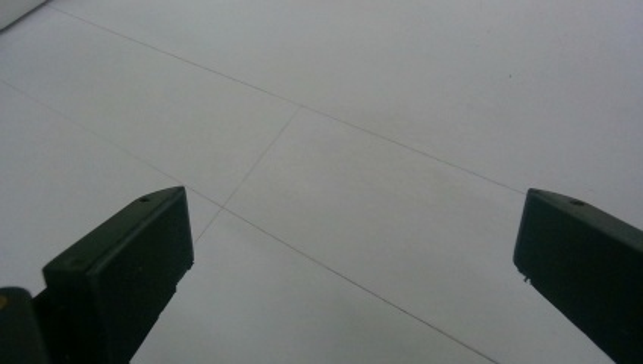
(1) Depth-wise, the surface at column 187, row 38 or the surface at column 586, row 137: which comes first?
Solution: surface at column 586, row 137
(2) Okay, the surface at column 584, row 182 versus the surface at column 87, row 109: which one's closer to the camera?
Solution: surface at column 584, row 182
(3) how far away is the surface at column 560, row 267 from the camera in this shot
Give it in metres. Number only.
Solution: 0.078
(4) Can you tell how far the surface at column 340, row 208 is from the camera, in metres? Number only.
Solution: 0.201
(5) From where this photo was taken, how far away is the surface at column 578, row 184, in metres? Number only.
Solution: 0.192
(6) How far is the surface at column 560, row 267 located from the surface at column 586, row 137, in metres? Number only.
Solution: 0.176
